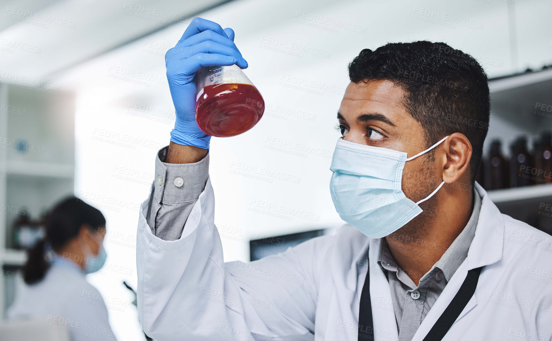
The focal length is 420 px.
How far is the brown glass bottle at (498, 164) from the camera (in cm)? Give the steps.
Opposite edges: (497, 139), (496, 189)
True span ≈ 24.0 cm
Span in pixels = sqrt((497 - 496)^2 + (189 - 139)^2) = 50 px
Distance from the camera = focal length * true span / span in pixels = 420 * 24.0 / 50 = 201.6 cm
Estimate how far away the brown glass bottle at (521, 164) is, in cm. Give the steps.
Opposite edges: (519, 136), (520, 186)
True span ≈ 23.4 cm
Span in pixels = sqrt((520 - 519)^2 + (186 - 136)^2) = 50 px
Distance from the camera = focal length * true span / span in pixels = 420 * 23.4 / 50 = 196.6 cm
